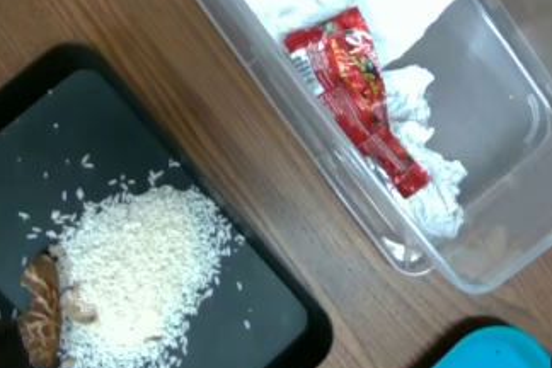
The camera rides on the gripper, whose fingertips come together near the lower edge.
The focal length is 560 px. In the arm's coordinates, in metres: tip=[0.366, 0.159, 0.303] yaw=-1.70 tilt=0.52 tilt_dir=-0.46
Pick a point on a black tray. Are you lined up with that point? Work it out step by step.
Black tray: pixel (2, 166)
Spot straight below the gripper: (214, 219)
Offset right in the image ≈ -0.143 m
Offset up in the image ≈ 0.036 m
Image right, in the arm's axes = (cos(yaw), sin(yaw)) = (cos(-1.70), sin(-1.70)) = (-0.129, -0.992)
Image up, in the arm's axes = (-sin(yaw), cos(yaw)) = (0.992, -0.129)
Move = offset right × image right + offset up × image up = -0.143 × (-0.129, -0.992) + 0.036 × (0.992, -0.129) = (0.054, 0.137) m
New position = tip + move = (0.366, 0.159) + (0.054, 0.137) = (0.420, 0.296) m
Distance to move = √(0.054² + 0.137²) = 0.147 m
Lined up (within 0.02 m)? 0.147 ≥ 0.02, so no
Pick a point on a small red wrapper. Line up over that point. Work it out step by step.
Small red wrapper: pixel (331, 50)
Spot straight below the gripper: (214, 219)
Offset right in the image ≈ 0.075 m
Offset up in the image ≈ 0.118 m
Image right, in the arm's axes = (cos(yaw), sin(yaw)) = (cos(-1.70), sin(-1.70)) = (-0.129, -0.992)
Image up, in the arm's axes = (-sin(yaw), cos(yaw)) = (0.992, -0.129)
Move = offset right × image right + offset up × image up = 0.075 × (-0.129, -0.992) + 0.118 × (0.992, -0.129) = (0.107, -0.090) m
New position = tip + move = (0.366, 0.159) + (0.107, -0.090) = (0.473, 0.069) m
Distance to move = √(0.107² + (-0.090)²) = 0.140 m
Lined up to begin with (within 0.02 m)? 0.140 ≥ 0.02, so no
